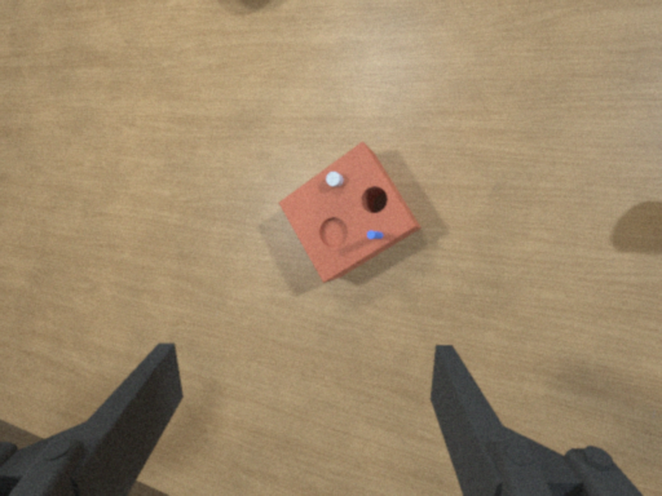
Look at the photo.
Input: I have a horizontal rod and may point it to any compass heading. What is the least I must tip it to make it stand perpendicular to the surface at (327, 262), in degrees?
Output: 90 degrees
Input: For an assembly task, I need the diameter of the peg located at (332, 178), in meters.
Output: 0.011m
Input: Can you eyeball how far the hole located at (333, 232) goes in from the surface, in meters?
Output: 0.006m
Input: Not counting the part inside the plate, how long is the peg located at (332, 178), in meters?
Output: 0.009m
